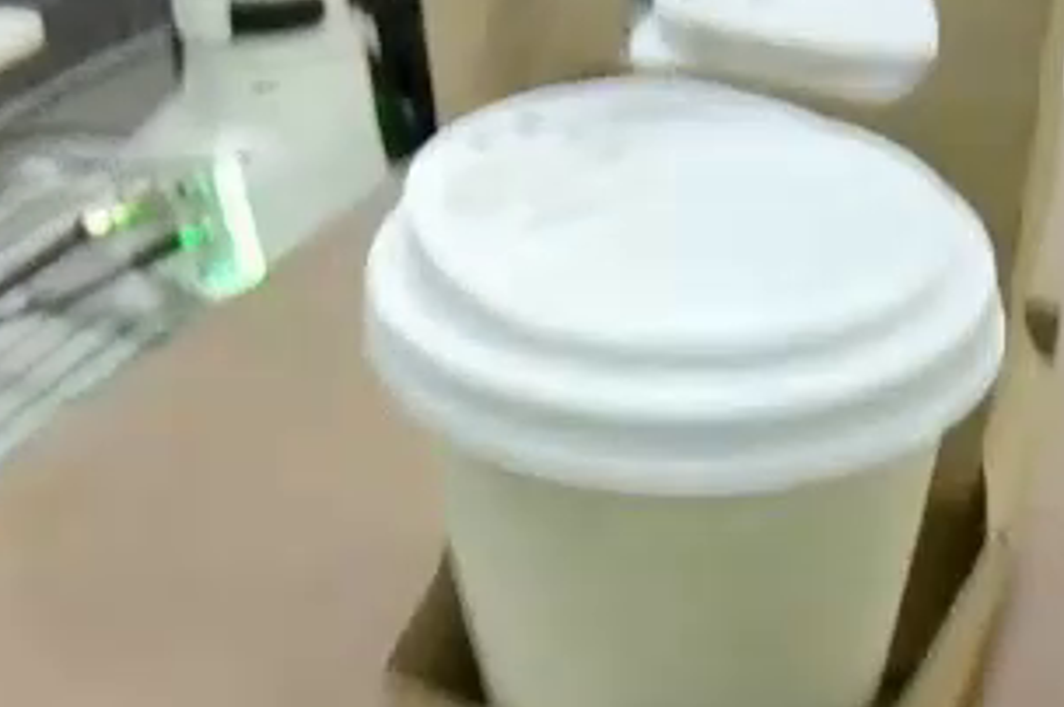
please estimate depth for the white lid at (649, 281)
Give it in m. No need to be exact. approx. 0.16 m
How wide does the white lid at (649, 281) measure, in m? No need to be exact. approx. 0.08 m
